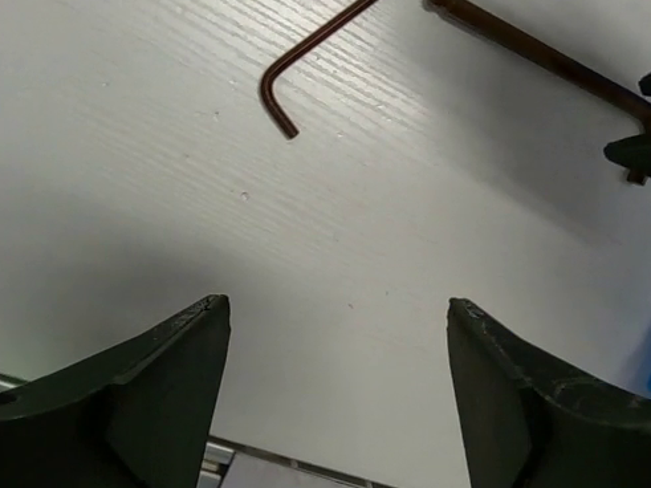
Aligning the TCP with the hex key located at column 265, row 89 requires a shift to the left.
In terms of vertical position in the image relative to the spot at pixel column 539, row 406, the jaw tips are further up.
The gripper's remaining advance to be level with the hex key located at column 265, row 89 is 14.1 cm.
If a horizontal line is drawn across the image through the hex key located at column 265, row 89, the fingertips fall below it.
